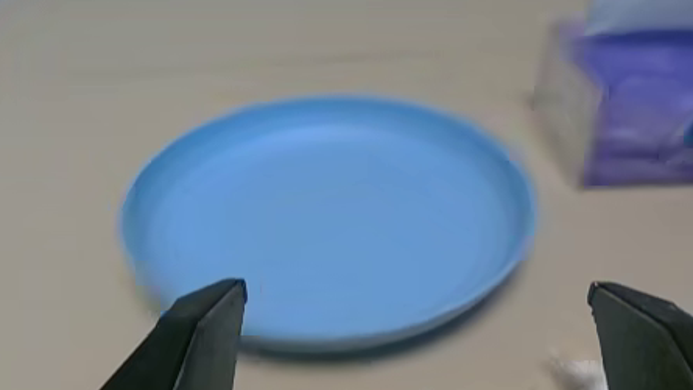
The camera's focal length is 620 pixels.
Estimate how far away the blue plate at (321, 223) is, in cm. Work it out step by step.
Physical size ≈ 18.2 cm
Edges: (122, 223), (533, 223)
Apparent size = 533 - 122 = 411 px
Depth = focal length × physical size / apparent size = 620 × 18.2 / 411 = 27.5 cm
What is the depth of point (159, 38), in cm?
51.7
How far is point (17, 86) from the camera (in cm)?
44.7
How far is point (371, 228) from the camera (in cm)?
29.7
